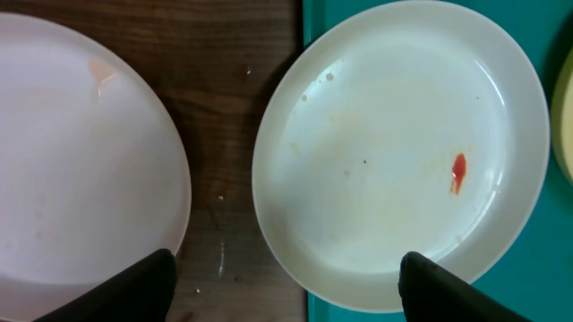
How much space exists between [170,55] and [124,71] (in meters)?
0.028

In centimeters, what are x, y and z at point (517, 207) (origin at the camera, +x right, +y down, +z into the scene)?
(15.6, 3.1, 19.5)

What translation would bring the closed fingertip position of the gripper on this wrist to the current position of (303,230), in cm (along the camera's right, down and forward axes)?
(1.2, 1.2, 9.9)

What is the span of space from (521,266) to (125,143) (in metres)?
0.304

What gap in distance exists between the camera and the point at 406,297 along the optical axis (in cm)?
9.1

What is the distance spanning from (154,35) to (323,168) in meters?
0.133

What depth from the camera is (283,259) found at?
0.603 ft

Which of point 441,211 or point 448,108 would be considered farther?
point 441,211

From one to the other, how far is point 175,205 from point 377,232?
14.0cm

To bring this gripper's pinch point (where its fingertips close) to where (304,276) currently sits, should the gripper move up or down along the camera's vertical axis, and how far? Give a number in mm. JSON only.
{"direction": "down", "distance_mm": 42}

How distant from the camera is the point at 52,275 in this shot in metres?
0.198

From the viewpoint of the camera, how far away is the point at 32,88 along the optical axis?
0.575 ft

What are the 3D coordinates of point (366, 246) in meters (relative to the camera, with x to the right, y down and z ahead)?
(0.056, 0.060, 0.205)

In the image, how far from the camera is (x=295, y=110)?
175 millimetres

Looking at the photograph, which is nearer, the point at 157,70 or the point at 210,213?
the point at 157,70

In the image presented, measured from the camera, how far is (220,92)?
185 mm

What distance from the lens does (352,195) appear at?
0.642 feet

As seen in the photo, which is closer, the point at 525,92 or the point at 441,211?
the point at 525,92

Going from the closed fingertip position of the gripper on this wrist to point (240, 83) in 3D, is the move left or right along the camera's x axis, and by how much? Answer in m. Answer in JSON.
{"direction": "left", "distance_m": 0.029}

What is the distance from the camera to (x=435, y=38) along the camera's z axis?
0.558 feet

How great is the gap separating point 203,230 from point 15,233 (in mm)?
122

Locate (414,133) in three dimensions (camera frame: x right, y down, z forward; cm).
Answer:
(8.3, -1.8, 18.9)

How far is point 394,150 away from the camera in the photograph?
19.1 centimetres

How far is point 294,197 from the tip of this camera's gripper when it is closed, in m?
0.093

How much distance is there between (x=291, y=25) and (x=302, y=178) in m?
0.096
